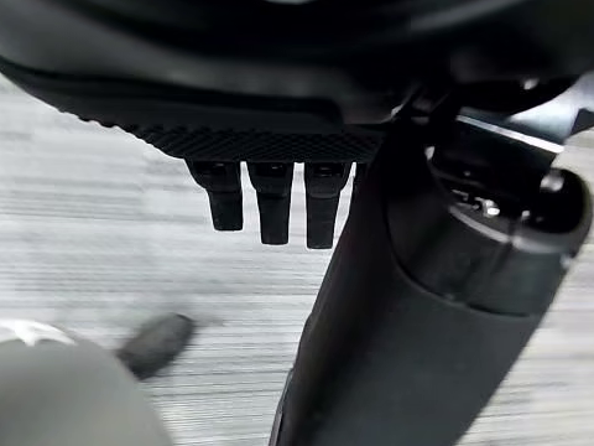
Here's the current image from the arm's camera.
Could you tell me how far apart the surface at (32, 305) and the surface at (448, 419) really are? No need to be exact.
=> 25 in
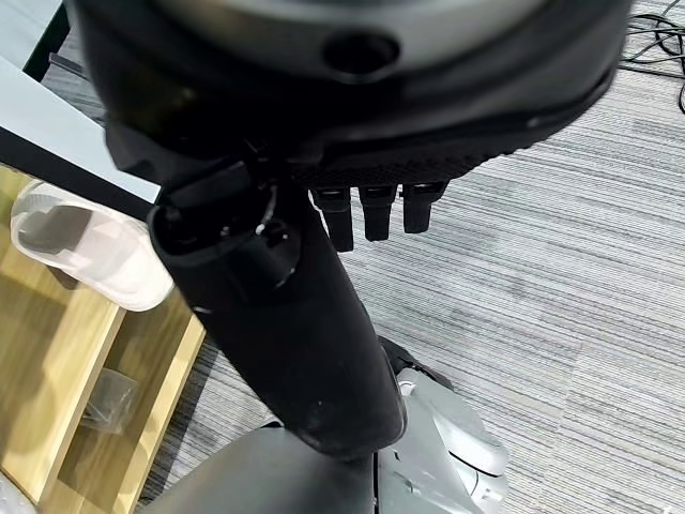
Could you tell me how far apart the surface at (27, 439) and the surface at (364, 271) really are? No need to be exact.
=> 20 in
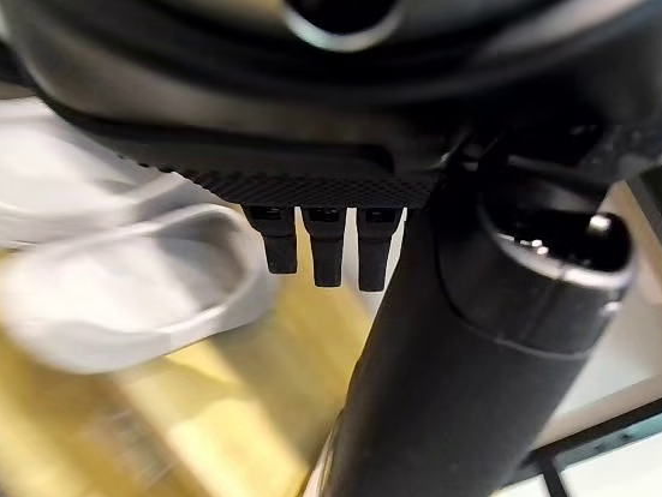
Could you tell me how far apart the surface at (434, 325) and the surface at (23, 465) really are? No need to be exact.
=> 9 in
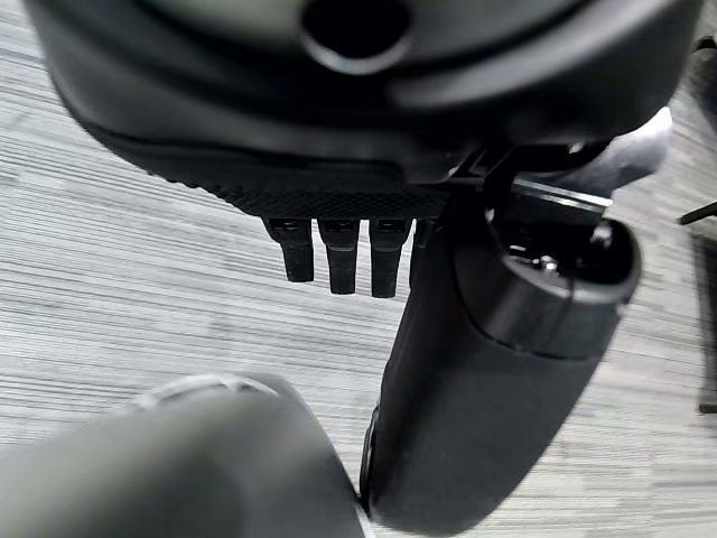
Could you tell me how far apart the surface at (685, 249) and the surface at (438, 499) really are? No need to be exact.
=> 48 in
